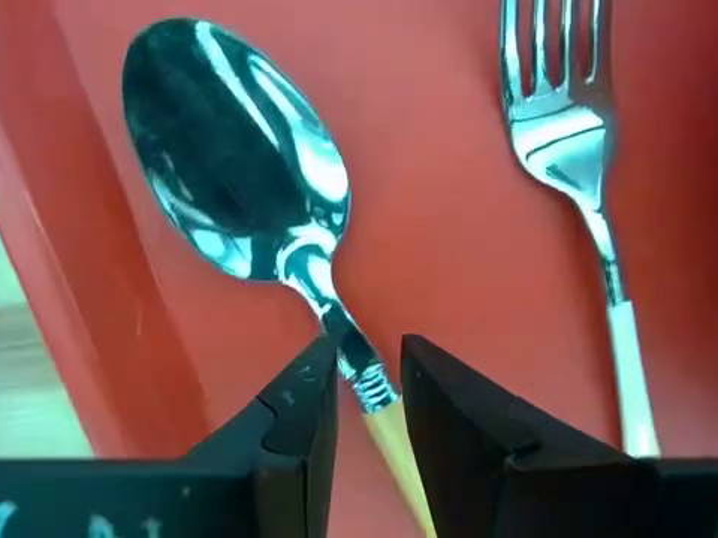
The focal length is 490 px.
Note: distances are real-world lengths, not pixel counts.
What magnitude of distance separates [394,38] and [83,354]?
4.06 inches

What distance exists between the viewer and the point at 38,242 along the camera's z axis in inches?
3.89

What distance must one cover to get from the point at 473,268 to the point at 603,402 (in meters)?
0.053

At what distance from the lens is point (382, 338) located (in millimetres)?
128

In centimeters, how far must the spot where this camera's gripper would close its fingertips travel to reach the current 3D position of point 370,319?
1.9

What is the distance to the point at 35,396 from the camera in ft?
0.420

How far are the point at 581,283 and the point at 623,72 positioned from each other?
5.2 cm

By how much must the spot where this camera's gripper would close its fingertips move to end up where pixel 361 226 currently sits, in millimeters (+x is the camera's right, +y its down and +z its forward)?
(-1, -31, 13)

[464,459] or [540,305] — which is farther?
[540,305]

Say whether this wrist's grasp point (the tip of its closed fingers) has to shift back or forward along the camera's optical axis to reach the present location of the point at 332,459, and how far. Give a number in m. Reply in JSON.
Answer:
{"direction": "back", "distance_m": 0.021}

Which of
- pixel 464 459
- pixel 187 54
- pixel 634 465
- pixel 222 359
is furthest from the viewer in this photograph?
pixel 222 359

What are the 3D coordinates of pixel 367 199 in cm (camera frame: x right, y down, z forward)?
(0.2, -1.7, 12.2)

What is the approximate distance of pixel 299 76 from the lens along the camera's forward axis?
115 millimetres

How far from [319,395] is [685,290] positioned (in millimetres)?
107

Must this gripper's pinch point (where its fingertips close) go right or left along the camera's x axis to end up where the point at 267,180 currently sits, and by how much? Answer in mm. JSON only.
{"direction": "left", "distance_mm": 23}

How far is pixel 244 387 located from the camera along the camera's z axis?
131mm

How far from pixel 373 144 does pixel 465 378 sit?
6.4cm

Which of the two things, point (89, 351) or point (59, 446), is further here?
point (59, 446)

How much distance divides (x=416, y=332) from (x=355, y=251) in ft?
0.088

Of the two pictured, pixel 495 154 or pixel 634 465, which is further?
pixel 495 154

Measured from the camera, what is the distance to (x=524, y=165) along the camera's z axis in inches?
4.71

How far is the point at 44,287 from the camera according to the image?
0.101m

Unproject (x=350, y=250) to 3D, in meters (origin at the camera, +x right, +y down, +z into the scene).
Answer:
(-0.002, -0.005, 0.124)

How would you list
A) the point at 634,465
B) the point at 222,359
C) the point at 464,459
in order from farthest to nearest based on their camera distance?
1. the point at 222,359
2. the point at 464,459
3. the point at 634,465

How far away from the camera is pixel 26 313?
123mm

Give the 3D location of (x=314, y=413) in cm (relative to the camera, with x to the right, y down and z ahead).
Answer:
(-0.6, 2.0, 6.7)

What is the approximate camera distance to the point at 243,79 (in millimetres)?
106
